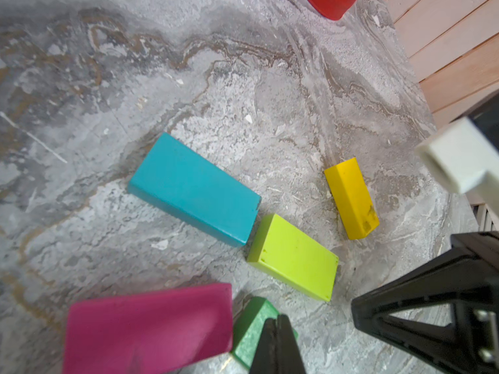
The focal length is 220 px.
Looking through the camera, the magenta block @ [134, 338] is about 8.3 cm away.
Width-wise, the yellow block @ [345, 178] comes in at 3.1 cm.
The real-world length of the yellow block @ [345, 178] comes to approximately 5.8 cm.
